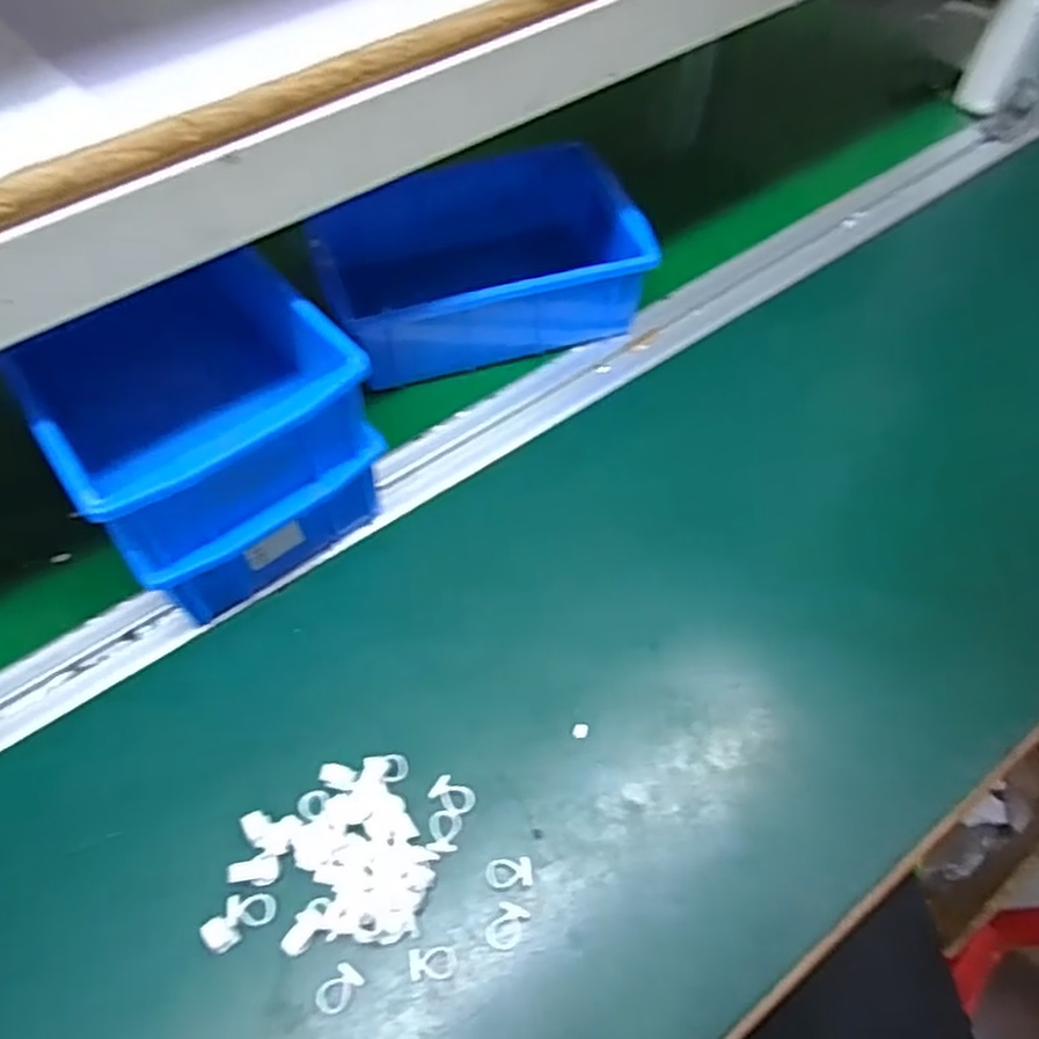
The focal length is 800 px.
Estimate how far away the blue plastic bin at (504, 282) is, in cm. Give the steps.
Endpoints: (325, 306), (653, 230)
Real size ≈ 22.3 cm
Apparent size = sqrt((653 - 325)^2 + (306 - 230)^2) = 337 px
Distance from the camera = focal length * real size / apparent size = 800 * 22.3 / 337 = 52.9 cm
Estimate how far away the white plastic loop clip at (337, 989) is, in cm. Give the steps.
Endpoints: (357, 969), (320, 1013)
Real size ≈ 2.4 cm
Apparent size = sqrt((357 - 320)^2 + (1013 - 969)^2) = 57 px
Distance from the camera = focal length * real size / apparent size = 800 * 2.4 / 57 = 33.7 cm
